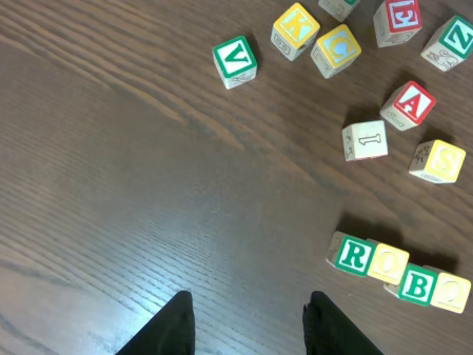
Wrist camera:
Is the yellow cube at (453, 286)'s pixel x-coordinate less than half the image width?
No.
In the camera's view, would moving the gripper a little to the right bring it sideways nearer to the block at (451, 43)?
Yes.
